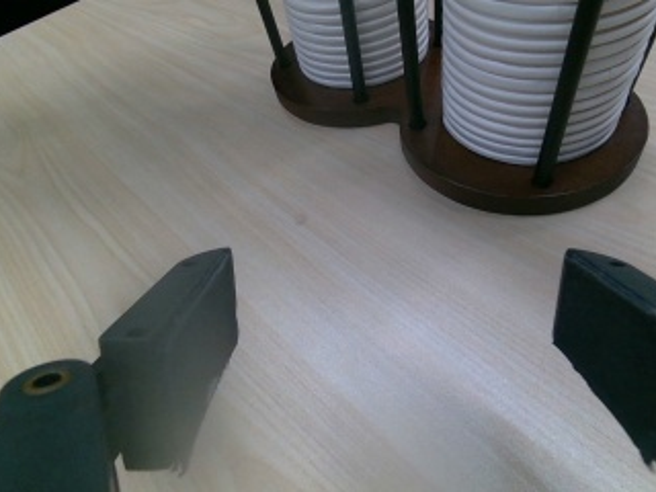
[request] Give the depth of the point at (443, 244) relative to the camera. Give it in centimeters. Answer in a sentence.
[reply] The point at (443, 244) has a depth from the camera of 17.6 cm.
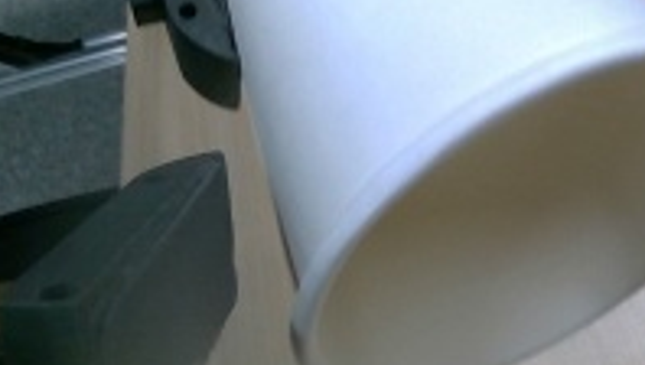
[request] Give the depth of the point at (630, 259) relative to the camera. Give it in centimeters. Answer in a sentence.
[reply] The point at (630, 259) has a depth from the camera of 9.9 cm.
